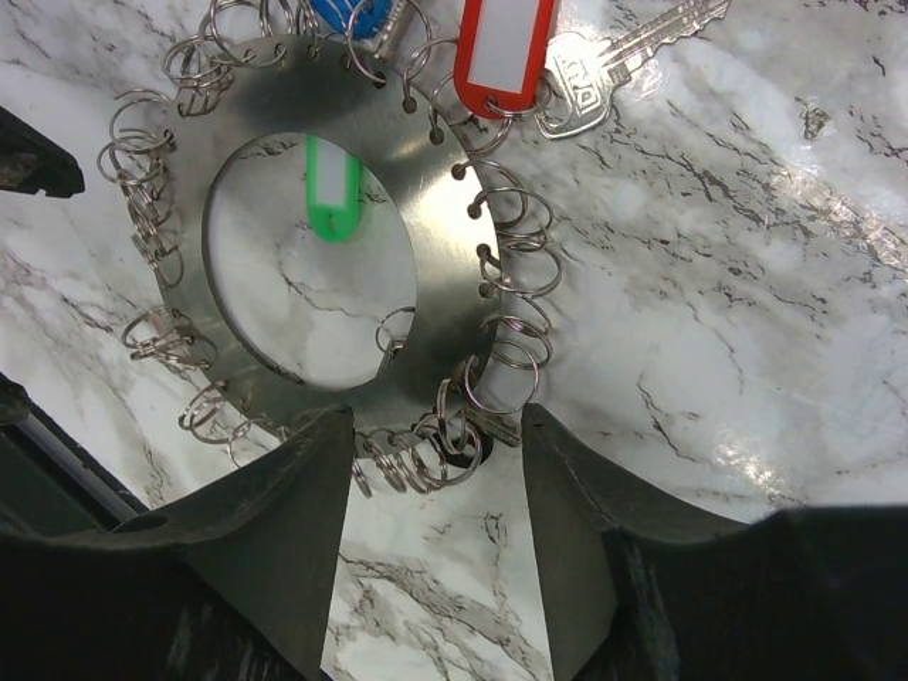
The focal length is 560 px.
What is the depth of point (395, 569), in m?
0.217
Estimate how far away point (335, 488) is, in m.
0.127
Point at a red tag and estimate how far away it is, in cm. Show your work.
Pixel: (504, 50)
Endpoints: (458, 49), (544, 63)
Apparent size = √((544 - 458)² + (63 - 49)²) = 87 px
Actual size ≈ 2.3 cm
Distance from the camera = focal length · actual size / apparent size = 560 · 2.3 / 87 = 14.8 cm
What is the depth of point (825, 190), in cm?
13.4
